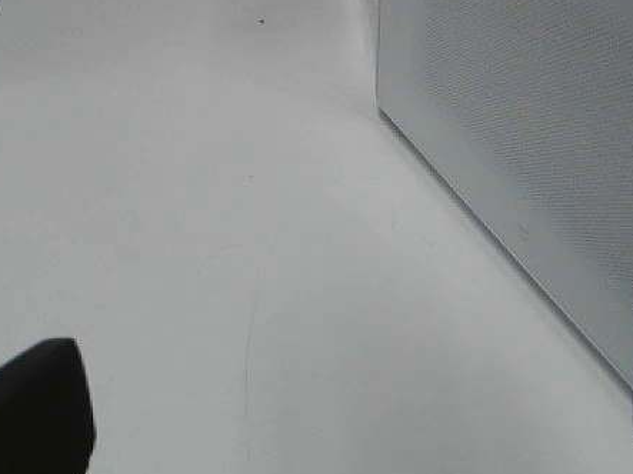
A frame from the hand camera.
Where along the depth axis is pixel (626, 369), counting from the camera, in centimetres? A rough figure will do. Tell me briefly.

From the lens, pixel (626, 369) is about 38 cm away.

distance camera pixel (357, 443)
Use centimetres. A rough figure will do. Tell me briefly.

Pixel (357, 443) appears at a camera distance of 37 cm.

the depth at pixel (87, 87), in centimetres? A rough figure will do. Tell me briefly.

Pixel (87, 87) sits 58 cm from the camera.

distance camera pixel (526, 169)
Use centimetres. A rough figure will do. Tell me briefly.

Measured from the camera, pixel (526, 169) is 39 cm away.

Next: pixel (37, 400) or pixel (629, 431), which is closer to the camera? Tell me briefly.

Depth-wise, of pixel (37, 400) and pixel (629, 431), the nearer is pixel (37, 400).

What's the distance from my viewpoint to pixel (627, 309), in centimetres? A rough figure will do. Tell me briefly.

From the lens, pixel (627, 309) is about 36 cm away.

